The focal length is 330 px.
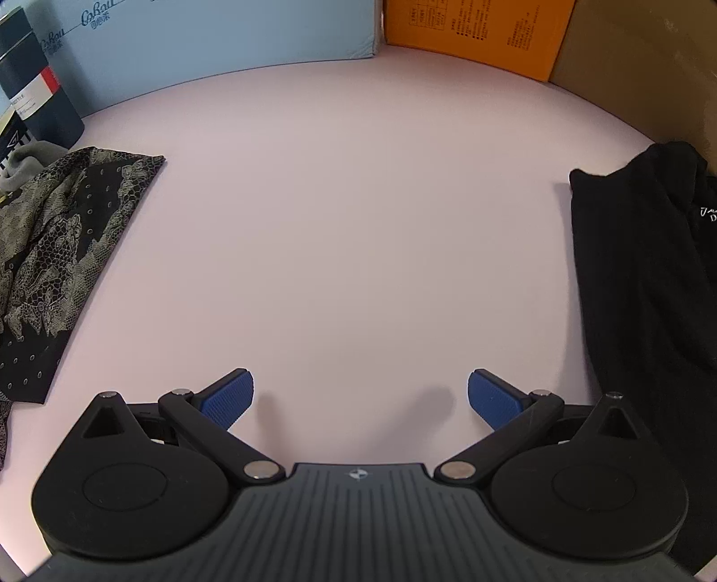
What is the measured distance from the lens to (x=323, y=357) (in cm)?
16.9

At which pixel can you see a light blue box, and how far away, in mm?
(215, 35), 244 mm

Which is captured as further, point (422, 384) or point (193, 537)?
point (422, 384)

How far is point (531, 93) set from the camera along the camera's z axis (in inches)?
10.90

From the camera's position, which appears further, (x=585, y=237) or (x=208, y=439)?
(x=585, y=237)

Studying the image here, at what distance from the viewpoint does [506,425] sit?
7.5cm

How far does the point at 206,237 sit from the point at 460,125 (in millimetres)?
218

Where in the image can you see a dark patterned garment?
(53, 259)

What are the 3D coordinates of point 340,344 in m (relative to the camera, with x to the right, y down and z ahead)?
(-0.010, 0.025, 0.172)

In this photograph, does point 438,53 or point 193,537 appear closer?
point 193,537

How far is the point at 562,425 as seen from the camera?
0.264ft

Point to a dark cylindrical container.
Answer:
(33, 75)

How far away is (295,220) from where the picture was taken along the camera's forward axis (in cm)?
20.5

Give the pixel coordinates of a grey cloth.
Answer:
(27,163)

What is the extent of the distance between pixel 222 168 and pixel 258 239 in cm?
8.2

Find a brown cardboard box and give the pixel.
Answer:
(641,58)

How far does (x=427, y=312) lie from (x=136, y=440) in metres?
0.150

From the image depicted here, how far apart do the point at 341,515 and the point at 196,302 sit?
0.545 feet

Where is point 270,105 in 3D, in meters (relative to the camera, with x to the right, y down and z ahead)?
(-0.081, -0.174, 0.261)

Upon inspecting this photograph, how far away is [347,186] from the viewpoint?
21.6 cm

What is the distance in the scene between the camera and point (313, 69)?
288mm

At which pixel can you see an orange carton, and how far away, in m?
(479, 32), 0.260 m

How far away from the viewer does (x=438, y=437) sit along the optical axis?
0.497 ft
